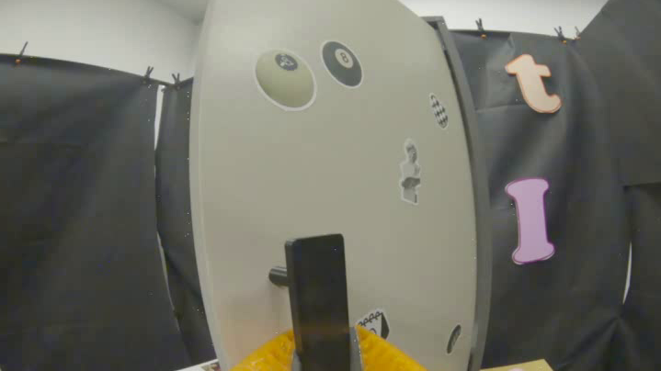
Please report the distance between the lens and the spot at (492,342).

approx. 780 mm

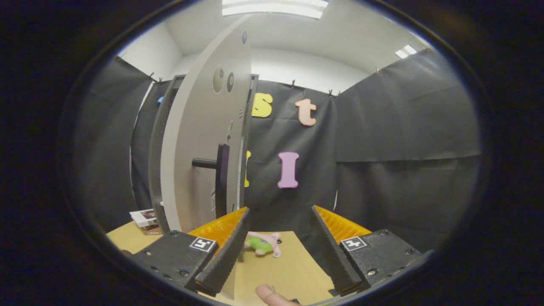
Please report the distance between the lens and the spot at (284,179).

approx. 1002 mm

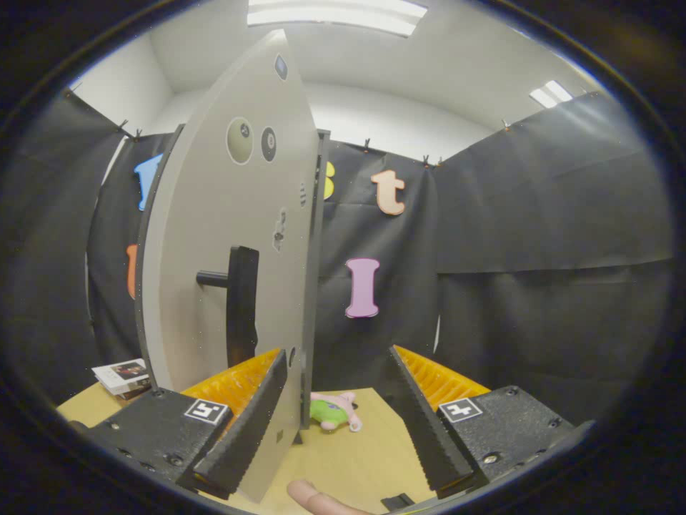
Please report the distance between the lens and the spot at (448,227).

approx. 1040 mm

